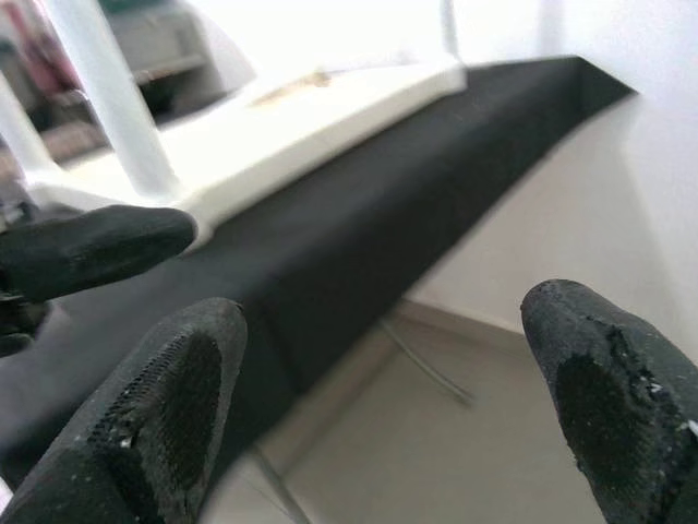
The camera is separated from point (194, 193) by 36.3 centimetres.
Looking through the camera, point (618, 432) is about 6.7 centimetres away.
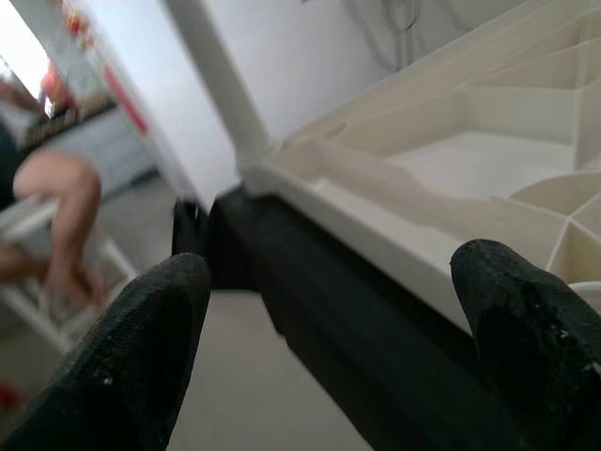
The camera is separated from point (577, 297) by 6.8 centimetres.
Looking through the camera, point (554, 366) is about 6.4 centimetres away.
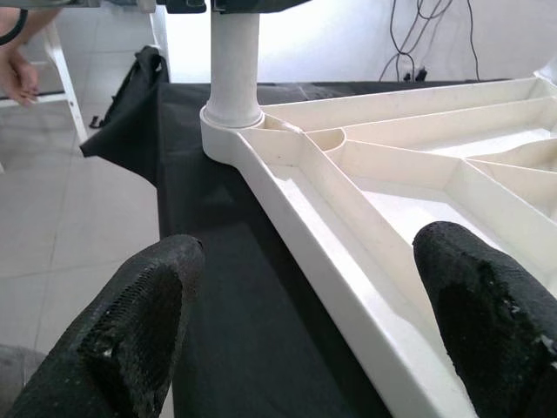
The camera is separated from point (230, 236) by 24.6 centimetres.
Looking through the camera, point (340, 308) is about 19.8 centimetres away.
